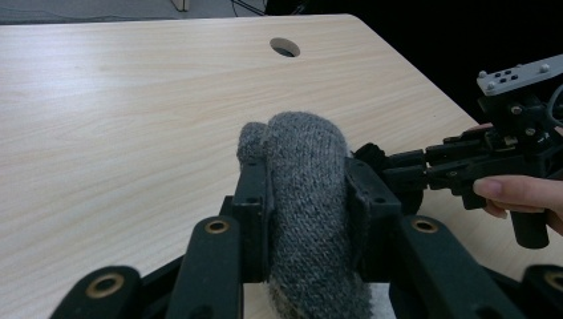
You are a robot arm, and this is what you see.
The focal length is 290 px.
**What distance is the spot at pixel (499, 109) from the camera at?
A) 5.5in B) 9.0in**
B)

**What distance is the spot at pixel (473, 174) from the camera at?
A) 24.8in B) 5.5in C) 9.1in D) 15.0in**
C)

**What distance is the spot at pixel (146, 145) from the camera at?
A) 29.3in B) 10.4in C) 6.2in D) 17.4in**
B)

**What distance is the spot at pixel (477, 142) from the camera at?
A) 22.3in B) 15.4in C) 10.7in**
C)

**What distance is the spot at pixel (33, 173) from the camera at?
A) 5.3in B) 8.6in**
B)

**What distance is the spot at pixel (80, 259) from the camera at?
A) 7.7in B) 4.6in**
A)

